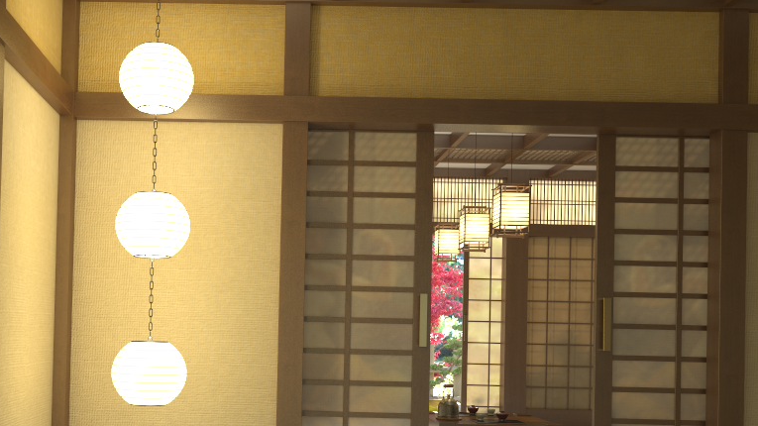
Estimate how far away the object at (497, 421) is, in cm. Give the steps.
Opposite edges: (470, 420), (521, 420)
True size ~ 42.4 cm
Size in pixels = 521 - 470 = 51 px
Focal length ~ 880 px
Depth = focal length * true size / size in pixels = 880 * 42.4 / 51 = 731.6 cm
